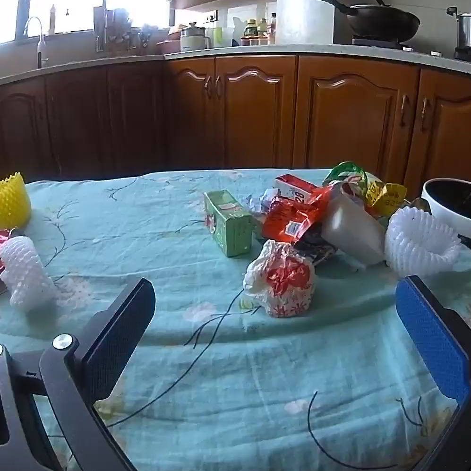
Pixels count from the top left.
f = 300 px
Planning a pinch grasp on the red-and-white snack bag located at <281, 278>: how wide is it?
0.064 m
